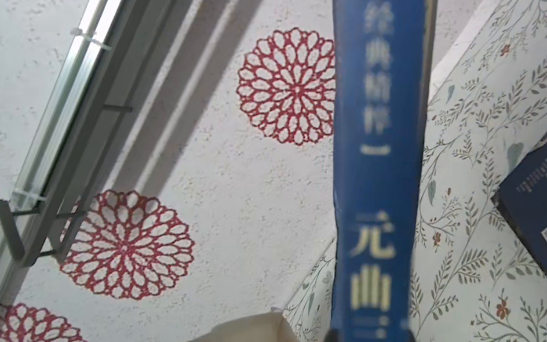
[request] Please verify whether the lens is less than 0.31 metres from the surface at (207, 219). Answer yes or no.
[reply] No
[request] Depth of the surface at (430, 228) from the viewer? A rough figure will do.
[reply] 42 centimetres
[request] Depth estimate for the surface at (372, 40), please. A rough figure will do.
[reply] 5 centimetres
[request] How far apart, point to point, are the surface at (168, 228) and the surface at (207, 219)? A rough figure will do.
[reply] 6 centimetres
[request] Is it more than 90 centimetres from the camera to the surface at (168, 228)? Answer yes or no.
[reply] No
